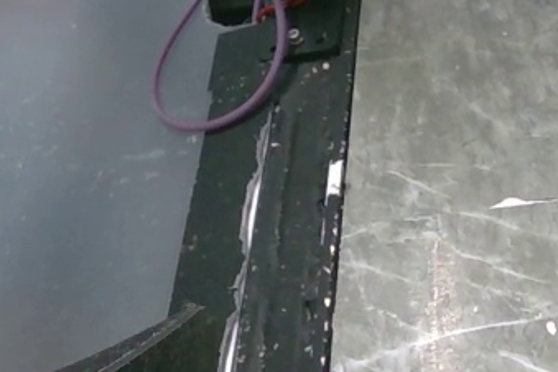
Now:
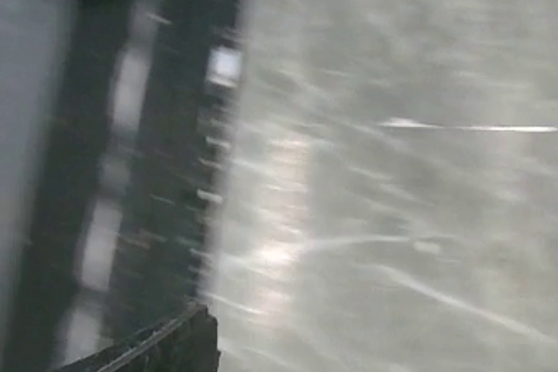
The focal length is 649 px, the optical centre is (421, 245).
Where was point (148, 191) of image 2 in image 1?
[270, 302]
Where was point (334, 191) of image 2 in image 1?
[447, 281]
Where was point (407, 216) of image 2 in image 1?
[524, 297]
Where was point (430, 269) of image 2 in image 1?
[555, 350]
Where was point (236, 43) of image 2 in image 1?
[343, 153]
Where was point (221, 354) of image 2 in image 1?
out of view
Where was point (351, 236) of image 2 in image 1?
[467, 324]
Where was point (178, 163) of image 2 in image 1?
[296, 272]
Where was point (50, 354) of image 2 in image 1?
out of view
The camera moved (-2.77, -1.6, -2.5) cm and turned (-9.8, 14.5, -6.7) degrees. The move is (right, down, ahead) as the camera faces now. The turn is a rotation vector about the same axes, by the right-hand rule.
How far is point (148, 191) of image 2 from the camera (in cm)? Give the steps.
Match in image 1: (270, 302)
Lens distortion: small
Without the rotation = (270, 302) rotated by (9.8, -14.5, 6.7) degrees = (82, 160)
Parallax in x = 82 - 148 = -66 px
Pixels from centre = 82 - 421 = -339 px
Depth = (focal length · move right - pixels from centre · move ahead) / parallax = (649 · (-2.77) - (-339) · (-2.5)) / (-66) = (-1797.73 - 847.5) / (-66) = -2645.23 / (-66) = 40.1 cm
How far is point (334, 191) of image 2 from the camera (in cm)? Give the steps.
Match in image 1: (447, 281)
Lens distortion: small
Without the rotation = (447, 281) rotated by (9.8, -14.5, 6.7) degrees = (282, 162)
Parallax in x = 282 - 334 = -52 px
Pixels from centre = 282 - 421 = -139 px
Depth = (focal length · move right - pixels from centre · move ahead) / parallax = (649 · (-2.77) - (-139) · (-2.5)) / (-52) = (-1797.73 - 347.5) / (-52) = -2145.23 / (-52) = 41.3 cm
